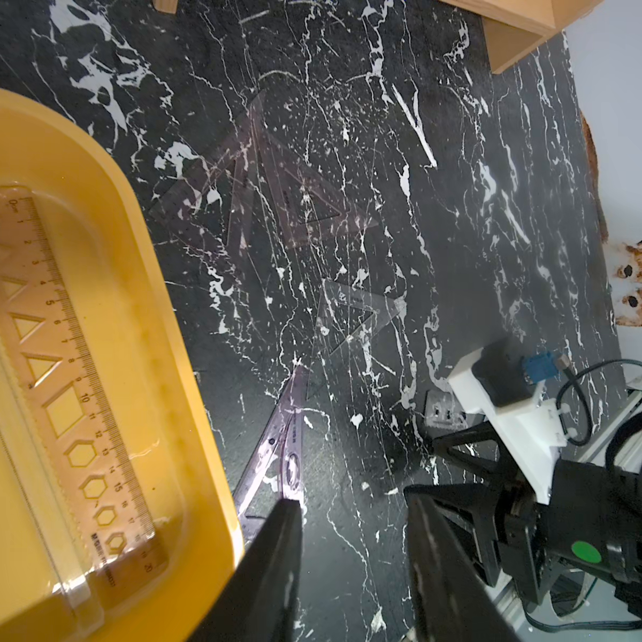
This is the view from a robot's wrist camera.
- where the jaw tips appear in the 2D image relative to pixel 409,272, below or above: Below.
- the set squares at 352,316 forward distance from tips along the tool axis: 0.20 m.
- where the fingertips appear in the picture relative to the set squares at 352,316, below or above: Below.
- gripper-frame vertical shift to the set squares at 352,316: Down: 0.05 m.
